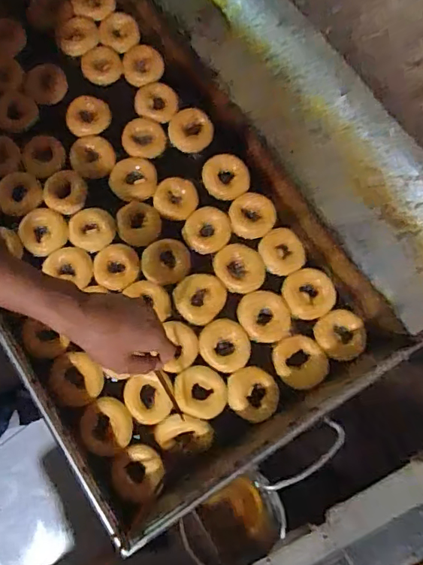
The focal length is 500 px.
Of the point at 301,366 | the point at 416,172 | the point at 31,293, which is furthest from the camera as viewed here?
the point at 301,366

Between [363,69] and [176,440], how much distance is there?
560 millimetres

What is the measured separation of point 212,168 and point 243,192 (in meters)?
0.06

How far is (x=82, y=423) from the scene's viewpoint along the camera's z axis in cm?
71.1

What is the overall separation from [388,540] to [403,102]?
57.9 centimetres

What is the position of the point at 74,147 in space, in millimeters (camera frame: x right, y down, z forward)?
(-228, -223, 781)

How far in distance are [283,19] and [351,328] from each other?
45.2 centimetres

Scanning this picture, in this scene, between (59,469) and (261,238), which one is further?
(59,469)

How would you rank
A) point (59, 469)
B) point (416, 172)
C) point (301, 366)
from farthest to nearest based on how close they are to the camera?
1. point (59, 469)
2. point (301, 366)
3. point (416, 172)

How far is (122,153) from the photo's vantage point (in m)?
0.80

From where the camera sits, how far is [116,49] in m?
0.82

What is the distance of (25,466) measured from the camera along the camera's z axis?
134.4cm

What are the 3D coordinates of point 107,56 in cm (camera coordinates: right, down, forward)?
(-18.1, -38.9, 81.7)

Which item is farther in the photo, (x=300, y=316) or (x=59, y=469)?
(x=59, y=469)

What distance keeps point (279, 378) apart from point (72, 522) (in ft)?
2.98

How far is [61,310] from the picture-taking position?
50.7cm

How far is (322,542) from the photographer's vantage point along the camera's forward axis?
657 millimetres

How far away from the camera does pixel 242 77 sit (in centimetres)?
75.9

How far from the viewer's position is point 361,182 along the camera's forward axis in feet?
2.44

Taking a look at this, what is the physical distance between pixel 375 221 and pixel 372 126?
0.419ft

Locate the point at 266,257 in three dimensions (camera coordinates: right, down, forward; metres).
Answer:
(0.077, -0.043, 0.813)

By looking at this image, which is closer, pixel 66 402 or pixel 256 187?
pixel 66 402

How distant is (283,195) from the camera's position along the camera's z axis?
80.4cm
